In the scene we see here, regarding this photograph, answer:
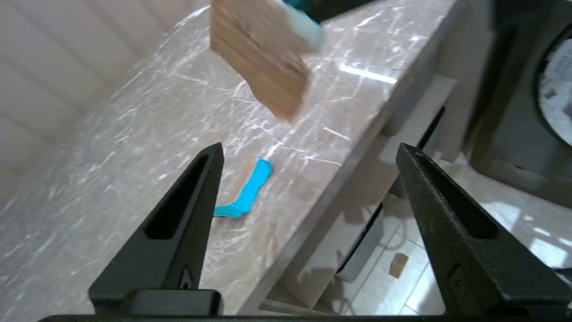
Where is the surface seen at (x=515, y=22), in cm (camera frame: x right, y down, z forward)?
(49.9, -31.4, 62.3)

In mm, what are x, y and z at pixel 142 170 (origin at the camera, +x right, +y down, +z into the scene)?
(-219, 6, 437)

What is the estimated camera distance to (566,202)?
3.016ft

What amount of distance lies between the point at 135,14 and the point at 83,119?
23.4cm

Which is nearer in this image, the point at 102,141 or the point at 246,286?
the point at 246,286

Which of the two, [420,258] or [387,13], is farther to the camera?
[420,258]

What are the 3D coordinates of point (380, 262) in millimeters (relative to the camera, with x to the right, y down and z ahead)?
(343, 353, 1059)

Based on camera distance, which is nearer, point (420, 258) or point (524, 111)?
point (524, 111)

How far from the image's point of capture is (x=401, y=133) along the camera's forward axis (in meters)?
0.785

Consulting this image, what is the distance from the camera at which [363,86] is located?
1.206 feet

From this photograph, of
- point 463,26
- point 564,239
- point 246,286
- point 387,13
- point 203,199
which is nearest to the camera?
point 203,199

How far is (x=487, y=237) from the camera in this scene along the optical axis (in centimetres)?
8.5

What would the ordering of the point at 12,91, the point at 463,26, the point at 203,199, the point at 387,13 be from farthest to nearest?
1. the point at 463,26
2. the point at 12,91
3. the point at 387,13
4. the point at 203,199

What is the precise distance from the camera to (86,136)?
53.8 cm

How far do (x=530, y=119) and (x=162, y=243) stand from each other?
965 mm

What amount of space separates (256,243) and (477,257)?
0.262 m

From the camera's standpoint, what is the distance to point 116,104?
0.556 metres

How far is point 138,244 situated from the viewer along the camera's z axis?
77 millimetres

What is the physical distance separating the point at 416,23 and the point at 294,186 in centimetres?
27.8

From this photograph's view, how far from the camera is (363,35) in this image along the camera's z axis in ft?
1.354

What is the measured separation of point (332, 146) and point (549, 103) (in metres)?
0.673

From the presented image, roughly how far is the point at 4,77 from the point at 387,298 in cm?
114.6

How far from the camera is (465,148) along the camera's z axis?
1103 millimetres
